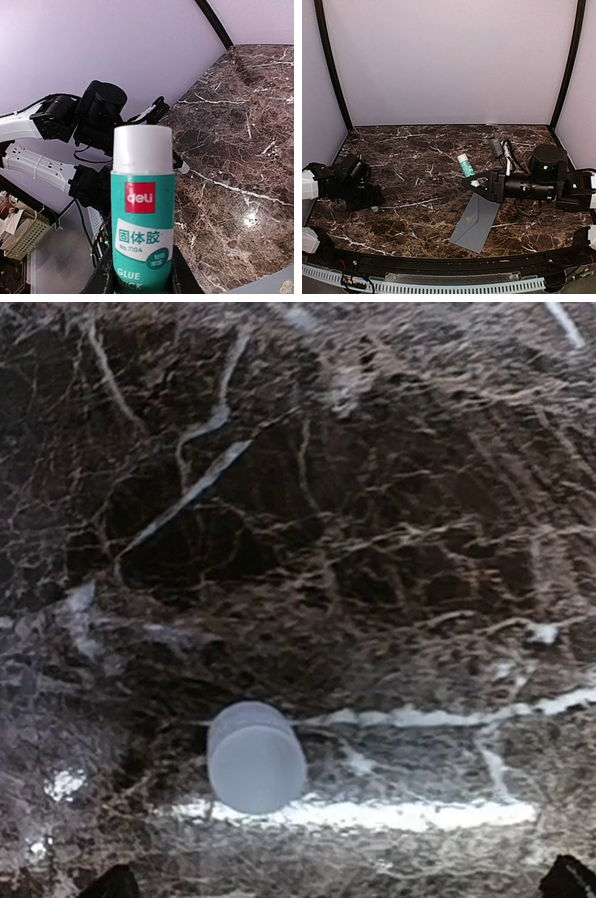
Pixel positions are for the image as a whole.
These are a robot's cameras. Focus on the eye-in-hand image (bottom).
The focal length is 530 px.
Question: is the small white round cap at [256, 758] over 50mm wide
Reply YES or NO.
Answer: NO

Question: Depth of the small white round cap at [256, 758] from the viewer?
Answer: The camera is 11.9cm from the small white round cap at [256, 758].

